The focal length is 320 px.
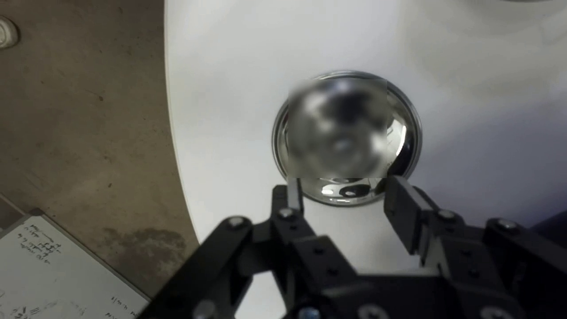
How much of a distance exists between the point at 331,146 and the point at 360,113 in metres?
0.026

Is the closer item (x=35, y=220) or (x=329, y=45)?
(x=329, y=45)

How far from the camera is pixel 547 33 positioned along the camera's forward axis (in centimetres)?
17.5

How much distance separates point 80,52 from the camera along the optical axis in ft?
3.404

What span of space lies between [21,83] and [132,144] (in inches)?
16.45

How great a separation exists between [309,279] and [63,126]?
135.2 centimetres

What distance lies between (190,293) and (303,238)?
38 millimetres

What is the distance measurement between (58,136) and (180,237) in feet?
1.918

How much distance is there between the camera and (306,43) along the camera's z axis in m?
0.198

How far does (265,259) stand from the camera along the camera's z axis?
0.116 metres

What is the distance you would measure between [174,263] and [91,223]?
38.0cm

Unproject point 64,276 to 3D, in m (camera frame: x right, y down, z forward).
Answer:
(-0.885, 0.472, 1.315)

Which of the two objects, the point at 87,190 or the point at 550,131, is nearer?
the point at 550,131

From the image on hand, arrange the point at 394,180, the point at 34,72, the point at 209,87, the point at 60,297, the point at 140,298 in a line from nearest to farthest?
1. the point at 394,180
2. the point at 209,87
3. the point at 34,72
4. the point at 60,297
5. the point at 140,298

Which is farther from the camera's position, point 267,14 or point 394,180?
point 267,14

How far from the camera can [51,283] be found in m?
1.272

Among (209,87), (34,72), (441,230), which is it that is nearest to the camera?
(441,230)

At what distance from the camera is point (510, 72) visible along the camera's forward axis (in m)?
0.186

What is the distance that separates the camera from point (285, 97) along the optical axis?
214 millimetres

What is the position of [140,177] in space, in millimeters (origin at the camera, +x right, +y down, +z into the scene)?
(-539, 66, 1221)

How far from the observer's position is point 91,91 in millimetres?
1093

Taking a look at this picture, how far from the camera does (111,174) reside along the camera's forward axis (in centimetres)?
123.3

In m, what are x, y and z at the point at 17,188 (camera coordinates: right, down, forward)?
(-1.086, 0.118, 1.327)
